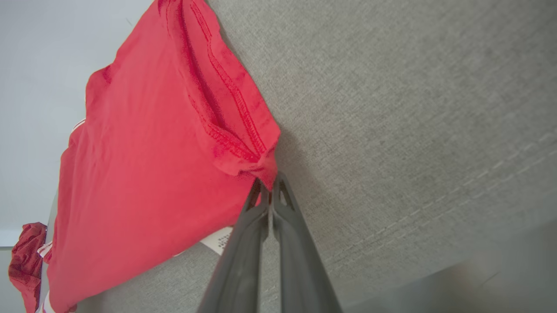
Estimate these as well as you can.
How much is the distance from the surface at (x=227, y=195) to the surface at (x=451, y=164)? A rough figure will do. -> 0.12m
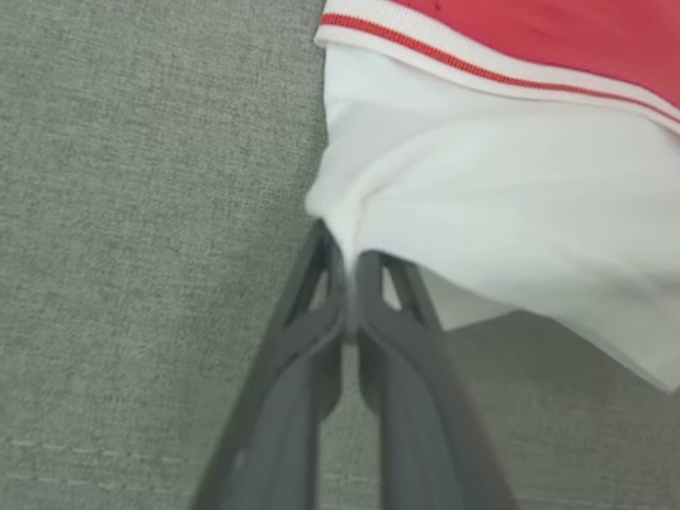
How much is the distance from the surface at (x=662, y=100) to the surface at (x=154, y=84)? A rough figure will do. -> 0.16m
